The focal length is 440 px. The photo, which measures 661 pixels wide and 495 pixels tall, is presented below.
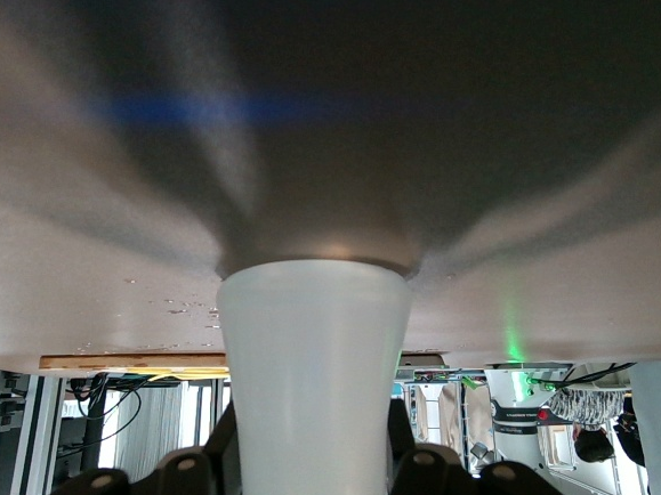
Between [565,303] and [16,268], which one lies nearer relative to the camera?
[16,268]

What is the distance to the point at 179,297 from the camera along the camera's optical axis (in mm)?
195

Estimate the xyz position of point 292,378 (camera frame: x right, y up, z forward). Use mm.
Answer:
(-11, -37, 124)

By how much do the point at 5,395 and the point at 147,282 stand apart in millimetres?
837

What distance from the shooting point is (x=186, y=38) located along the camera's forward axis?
0.052 metres

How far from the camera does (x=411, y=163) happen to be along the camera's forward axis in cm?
7.8

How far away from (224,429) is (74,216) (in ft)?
0.249

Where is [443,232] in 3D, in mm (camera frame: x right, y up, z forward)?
(29, 4, 113)

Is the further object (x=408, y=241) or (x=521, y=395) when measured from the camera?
(x=521, y=395)

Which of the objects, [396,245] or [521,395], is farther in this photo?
[521,395]

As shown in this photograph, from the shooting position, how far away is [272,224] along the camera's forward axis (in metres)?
0.107

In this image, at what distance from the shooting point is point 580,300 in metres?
0.210

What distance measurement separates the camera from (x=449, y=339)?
412 millimetres

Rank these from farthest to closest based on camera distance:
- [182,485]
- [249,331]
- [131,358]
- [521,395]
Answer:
1. [521,395]
2. [131,358]
3. [249,331]
4. [182,485]

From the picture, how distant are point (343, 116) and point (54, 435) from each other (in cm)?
85.9

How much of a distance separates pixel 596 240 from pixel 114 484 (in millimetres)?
139

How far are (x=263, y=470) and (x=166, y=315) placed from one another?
14.2 centimetres

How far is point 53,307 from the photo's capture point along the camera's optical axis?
0.216 meters

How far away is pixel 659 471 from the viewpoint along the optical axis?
1.707 m

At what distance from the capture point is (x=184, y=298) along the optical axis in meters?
0.198

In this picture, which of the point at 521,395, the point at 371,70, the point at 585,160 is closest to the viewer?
the point at 371,70

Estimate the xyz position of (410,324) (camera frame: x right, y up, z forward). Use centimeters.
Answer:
(5.4, -5.2, 29.6)

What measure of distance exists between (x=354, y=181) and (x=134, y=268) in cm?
9.3
